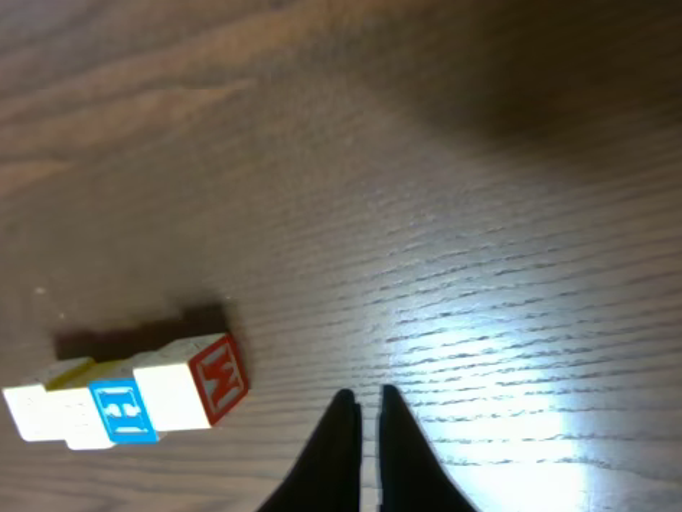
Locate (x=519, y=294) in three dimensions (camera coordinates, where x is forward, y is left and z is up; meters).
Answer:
(0.161, -0.062, -0.014)

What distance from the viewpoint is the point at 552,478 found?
0.566 ft

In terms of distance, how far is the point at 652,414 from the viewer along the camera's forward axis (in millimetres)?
154

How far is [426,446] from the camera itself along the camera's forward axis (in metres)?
0.069

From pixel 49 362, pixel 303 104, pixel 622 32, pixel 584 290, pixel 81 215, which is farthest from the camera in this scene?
pixel 49 362

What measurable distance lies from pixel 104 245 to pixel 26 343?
0.093 m

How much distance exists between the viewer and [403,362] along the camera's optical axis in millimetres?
184

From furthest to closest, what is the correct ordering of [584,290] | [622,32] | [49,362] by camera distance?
[49,362]
[584,290]
[622,32]

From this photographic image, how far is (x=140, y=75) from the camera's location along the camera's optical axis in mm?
196

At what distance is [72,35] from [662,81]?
0.225 m

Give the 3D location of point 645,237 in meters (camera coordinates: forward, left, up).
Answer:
(0.142, -0.096, 0.006)

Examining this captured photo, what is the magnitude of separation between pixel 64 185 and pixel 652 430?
10.49 inches

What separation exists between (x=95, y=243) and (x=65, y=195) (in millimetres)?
27

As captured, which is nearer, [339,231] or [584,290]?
[584,290]

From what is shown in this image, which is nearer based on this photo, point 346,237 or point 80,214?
point 346,237

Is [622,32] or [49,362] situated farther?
[49,362]

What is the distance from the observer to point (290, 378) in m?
0.205

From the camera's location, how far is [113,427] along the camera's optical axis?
0.210 meters

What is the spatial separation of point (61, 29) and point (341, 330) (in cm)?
17.7

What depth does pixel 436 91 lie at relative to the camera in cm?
15.5

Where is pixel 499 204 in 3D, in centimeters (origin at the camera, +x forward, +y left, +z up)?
(15.6, -5.4, 1.8)

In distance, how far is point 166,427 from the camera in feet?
0.646

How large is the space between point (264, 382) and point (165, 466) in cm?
8.9
